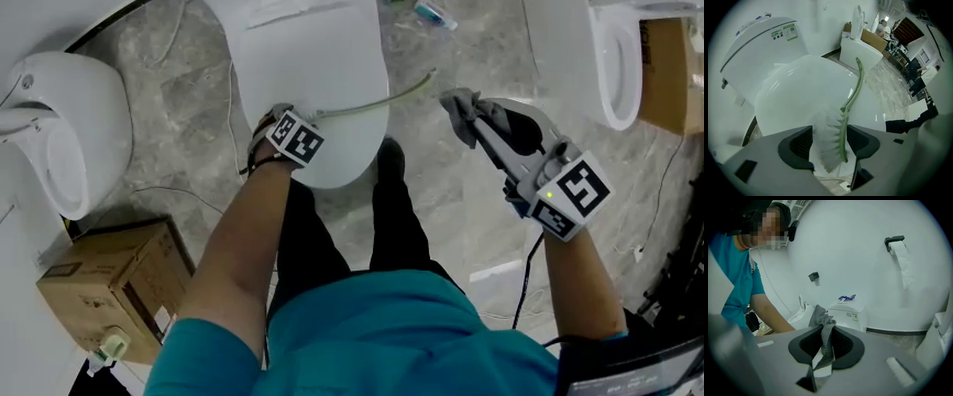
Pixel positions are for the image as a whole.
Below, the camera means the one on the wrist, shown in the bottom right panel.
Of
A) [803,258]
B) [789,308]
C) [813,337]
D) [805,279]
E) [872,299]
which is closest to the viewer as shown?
[813,337]

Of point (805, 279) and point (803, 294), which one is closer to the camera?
point (805, 279)

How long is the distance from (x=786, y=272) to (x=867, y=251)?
6.680 feet

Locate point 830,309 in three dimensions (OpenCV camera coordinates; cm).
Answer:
(1.3, 13.1, 61.7)

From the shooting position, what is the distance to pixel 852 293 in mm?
699

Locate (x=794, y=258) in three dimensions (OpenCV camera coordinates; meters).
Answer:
(-0.922, -1.011, 1.247)

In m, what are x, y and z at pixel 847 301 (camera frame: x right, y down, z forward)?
(0.169, 0.041, 0.518)

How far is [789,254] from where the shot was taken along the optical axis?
1347mm

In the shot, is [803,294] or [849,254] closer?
[849,254]

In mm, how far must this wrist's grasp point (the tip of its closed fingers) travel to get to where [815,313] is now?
30

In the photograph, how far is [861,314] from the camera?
1.332ft

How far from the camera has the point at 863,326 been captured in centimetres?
43.0

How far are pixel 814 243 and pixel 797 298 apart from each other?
1.584 metres

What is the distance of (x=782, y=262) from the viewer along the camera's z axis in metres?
1.370

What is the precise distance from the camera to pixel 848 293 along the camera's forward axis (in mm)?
736

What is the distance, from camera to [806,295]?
61.03 inches

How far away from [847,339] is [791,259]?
2107mm

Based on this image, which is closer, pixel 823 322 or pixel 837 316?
pixel 823 322

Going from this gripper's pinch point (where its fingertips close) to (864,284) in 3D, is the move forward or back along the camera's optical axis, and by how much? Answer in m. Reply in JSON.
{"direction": "forward", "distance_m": 0.451}

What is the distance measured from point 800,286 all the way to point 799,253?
2.944ft

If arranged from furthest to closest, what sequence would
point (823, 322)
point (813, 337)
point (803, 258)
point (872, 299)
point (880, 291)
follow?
point (803, 258)
point (872, 299)
point (880, 291)
point (823, 322)
point (813, 337)

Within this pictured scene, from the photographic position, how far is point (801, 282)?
1.464 metres

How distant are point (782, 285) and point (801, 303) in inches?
35.91

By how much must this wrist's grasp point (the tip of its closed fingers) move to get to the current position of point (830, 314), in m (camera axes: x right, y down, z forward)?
(0.021, 0.155, 0.537)

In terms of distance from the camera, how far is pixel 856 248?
448 mm

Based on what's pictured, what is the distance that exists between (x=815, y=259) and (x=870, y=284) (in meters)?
0.875

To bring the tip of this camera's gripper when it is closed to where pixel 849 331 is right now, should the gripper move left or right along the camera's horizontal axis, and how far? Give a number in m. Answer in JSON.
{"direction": "right", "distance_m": 0.036}
